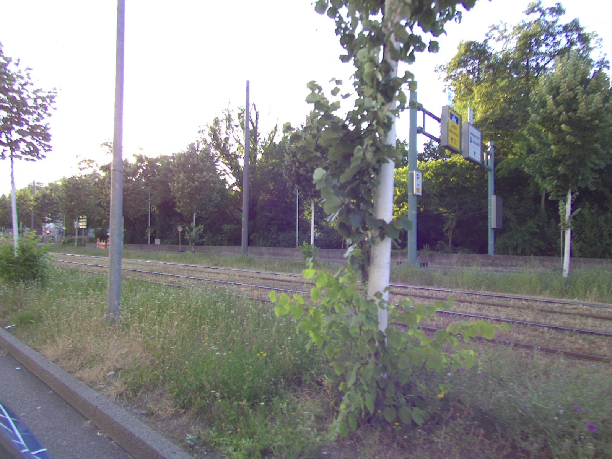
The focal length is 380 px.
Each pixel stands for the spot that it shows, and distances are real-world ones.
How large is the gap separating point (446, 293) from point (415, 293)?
0.76 meters

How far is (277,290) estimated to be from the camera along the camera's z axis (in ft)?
32.1

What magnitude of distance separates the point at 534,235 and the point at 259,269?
18042 millimetres

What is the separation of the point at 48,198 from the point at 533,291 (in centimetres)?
4939

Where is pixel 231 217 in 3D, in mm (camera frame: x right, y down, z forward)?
(-8285, -1358, 42669)

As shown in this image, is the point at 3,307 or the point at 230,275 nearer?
the point at 3,307

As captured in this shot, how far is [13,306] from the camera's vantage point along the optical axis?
7036 millimetres

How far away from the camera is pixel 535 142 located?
12417 millimetres

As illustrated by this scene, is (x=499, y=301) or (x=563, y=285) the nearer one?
(x=499, y=301)

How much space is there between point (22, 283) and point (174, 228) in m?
40.4

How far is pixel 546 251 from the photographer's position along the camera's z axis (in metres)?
22.8

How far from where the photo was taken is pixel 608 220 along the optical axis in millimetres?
20843

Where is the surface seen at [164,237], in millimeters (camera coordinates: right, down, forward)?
(-18026, 960, 48911)

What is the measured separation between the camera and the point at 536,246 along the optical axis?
22560 mm

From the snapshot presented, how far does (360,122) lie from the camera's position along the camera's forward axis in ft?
9.28

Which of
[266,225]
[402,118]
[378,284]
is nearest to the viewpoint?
[402,118]

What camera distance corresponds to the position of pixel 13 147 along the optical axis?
30.6 ft

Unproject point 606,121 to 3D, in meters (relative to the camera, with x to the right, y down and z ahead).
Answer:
(8.10, -2.82, 10.17)

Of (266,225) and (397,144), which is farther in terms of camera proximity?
(266,225)

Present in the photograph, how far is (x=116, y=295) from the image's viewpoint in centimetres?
830

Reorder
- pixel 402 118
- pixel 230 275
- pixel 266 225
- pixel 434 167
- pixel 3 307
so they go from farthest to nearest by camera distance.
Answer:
pixel 266 225, pixel 434 167, pixel 230 275, pixel 3 307, pixel 402 118

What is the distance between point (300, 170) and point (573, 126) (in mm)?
9856

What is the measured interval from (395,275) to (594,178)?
6.42 m
